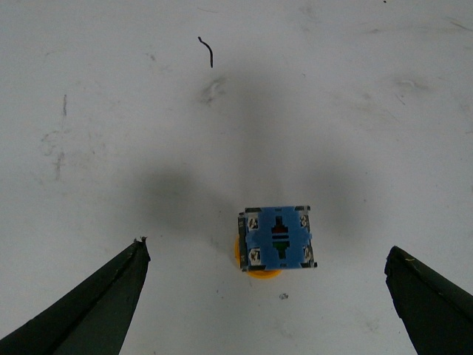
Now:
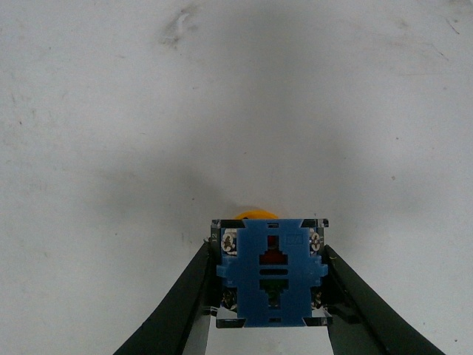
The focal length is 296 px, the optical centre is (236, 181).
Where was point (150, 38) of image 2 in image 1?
[191, 97]
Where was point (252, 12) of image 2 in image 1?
[263, 84]
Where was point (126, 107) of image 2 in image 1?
[172, 144]
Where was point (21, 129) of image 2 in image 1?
[93, 156]
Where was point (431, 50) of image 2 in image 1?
[387, 114]
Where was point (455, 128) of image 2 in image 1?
[406, 167]
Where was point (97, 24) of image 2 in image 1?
[154, 87]
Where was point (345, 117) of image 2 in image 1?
[329, 157]
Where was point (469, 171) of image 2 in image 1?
[417, 197]
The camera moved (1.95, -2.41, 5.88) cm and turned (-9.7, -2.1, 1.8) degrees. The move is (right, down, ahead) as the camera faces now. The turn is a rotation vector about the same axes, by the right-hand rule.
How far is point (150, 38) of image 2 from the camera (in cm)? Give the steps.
In image 1: (191, 97)
Lens distortion: small
Corrected for the turn = (191, 97) rotated by (9.7, 2.1, -1.8) degrees = (196, 42)
Disparity in x = 196 - 150 = 46 px
Pixels from centre = 196 - 236 = -40 px
Depth = (focal length · move right - pixels from centre · move ahead) / disparity = (296 · 1.95 - (-40) · 5.88) / 46 = (577.2 - (-235.2)) / 46 = 812.4 / 46 = 17.7 cm
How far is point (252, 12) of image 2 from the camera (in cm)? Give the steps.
In image 1: (263, 84)
Lens distortion: small
Corrected for the turn = (263, 84) rotated by (9.7, 2.1, -1.8) degrees = (272, 23)
Disparity in x = 272 - 252 = 20 px
Pixels from centre = 272 - 236 = 36 px
Depth = (focal length · move right - pixels from centre · move ahead) / disparity = (296 · 1.95 - 36 · 5.88) / 20 = (577.2 - 211.68) / 20 = 365.52 / 20 = 18.3 cm
